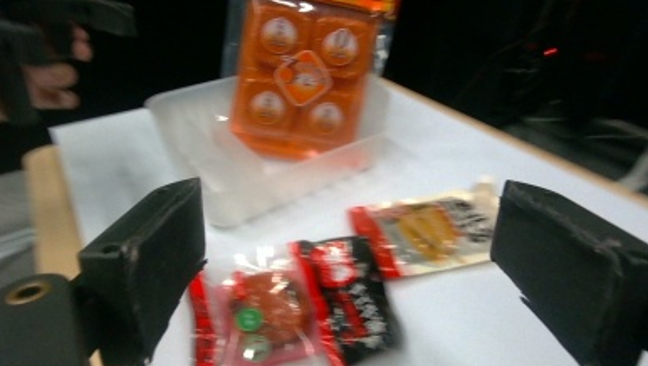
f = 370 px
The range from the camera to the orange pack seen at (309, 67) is 0.41 metres.
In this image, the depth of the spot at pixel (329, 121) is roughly 0.43 metres.
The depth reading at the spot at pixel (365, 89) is 0.43 metres.
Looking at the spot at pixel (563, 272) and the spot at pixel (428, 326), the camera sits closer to the spot at pixel (563, 272).
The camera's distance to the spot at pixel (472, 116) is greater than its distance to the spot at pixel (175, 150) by 1.29 metres.
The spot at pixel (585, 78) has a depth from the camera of 1.64 metres.
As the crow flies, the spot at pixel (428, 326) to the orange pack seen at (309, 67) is 0.29 metres.
